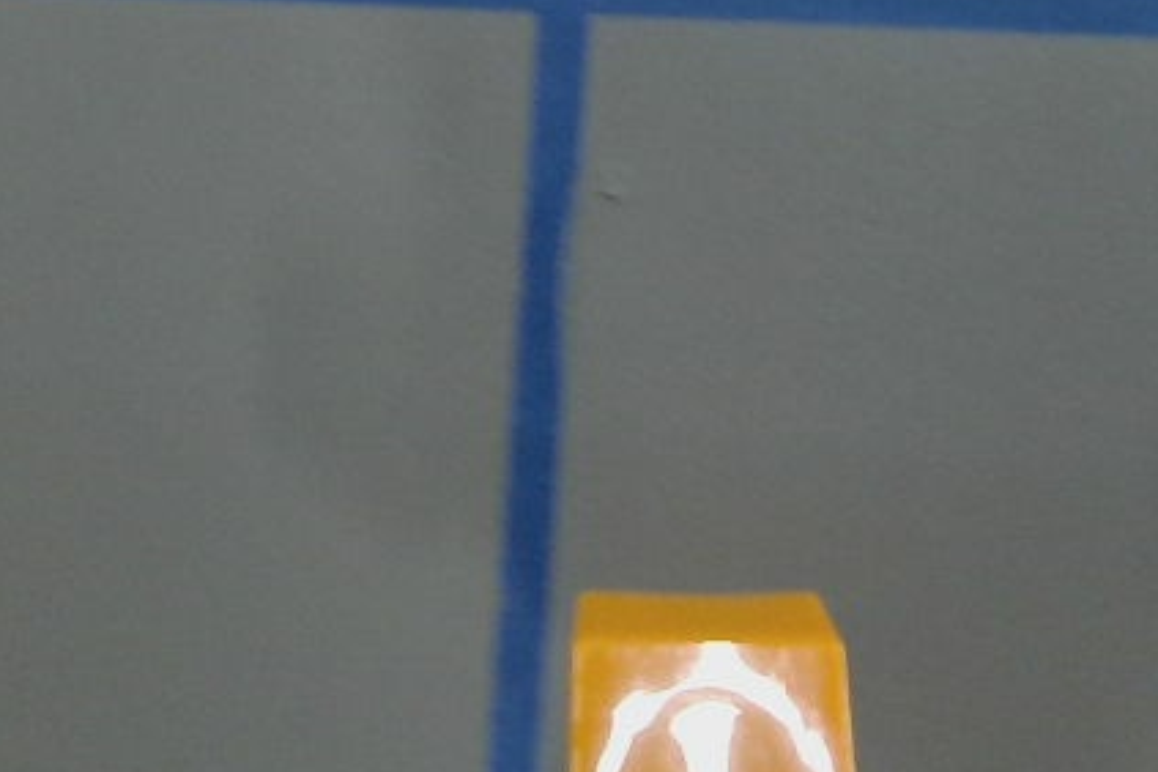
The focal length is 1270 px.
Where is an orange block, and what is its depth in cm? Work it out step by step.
Position in the image: (713, 751)
Opposite edges: (570, 765), (852, 765)
Span in pixels = 852 - 570 = 282 px
Real span ≈ 3.0 cm
Distance = focal length · real span / span in pixels = 1270 · 3.0 / 282 = 13.5 cm
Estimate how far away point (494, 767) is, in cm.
23.2
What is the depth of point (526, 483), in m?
0.234
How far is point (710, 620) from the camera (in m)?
0.143
